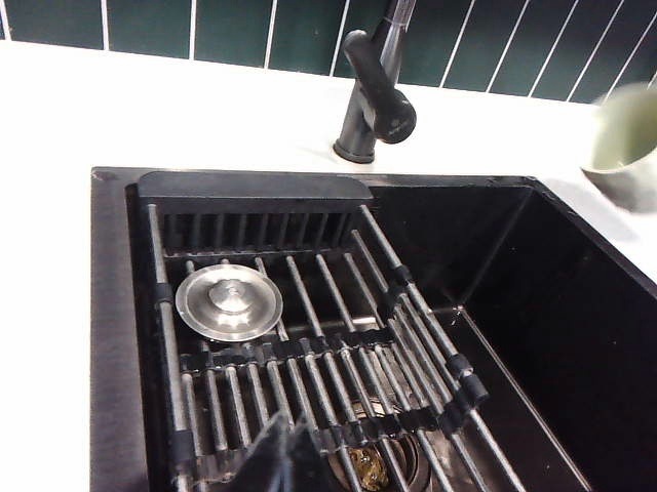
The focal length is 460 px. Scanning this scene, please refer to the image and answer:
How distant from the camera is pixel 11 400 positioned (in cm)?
22.7

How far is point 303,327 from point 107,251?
0.175 meters

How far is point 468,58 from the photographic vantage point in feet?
1.922

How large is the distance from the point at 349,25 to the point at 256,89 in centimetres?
12.2

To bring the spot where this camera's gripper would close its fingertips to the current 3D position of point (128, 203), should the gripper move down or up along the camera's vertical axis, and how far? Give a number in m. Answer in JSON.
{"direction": "up", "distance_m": 0.072}

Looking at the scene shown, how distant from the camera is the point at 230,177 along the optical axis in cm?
41.5

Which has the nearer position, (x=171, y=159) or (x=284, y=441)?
(x=284, y=441)

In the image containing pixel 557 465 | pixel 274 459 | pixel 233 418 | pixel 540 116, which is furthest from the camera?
pixel 540 116

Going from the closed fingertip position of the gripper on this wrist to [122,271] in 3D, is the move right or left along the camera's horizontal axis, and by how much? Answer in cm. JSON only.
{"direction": "left", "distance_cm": 13.0}

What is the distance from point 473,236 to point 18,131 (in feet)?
1.590

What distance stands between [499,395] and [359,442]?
0.992 feet

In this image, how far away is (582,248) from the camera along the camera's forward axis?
0.507 meters

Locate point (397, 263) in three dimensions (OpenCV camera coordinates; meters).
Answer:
(0.051, 0.014, 0.393)

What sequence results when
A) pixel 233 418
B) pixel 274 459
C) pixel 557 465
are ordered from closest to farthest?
pixel 274 459
pixel 233 418
pixel 557 465

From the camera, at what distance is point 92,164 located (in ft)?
1.278

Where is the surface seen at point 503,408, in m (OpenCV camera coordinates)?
(0.197, 0.191, 0.554)

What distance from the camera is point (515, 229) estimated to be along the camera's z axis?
580mm

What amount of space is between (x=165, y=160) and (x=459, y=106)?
1.263 ft

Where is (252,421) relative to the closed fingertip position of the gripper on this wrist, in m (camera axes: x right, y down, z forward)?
(-0.051, 0.085, 0.233)

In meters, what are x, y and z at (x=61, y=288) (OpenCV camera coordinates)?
(-0.168, 0.025, 0.285)

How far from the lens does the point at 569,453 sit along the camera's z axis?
52.5cm

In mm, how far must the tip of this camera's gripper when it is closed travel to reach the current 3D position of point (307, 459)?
12

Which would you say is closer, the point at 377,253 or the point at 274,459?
the point at 274,459

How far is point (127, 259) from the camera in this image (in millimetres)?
313

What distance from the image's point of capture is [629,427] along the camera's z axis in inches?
18.31

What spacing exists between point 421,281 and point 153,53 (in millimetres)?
398

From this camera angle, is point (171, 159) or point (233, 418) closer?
point (233, 418)
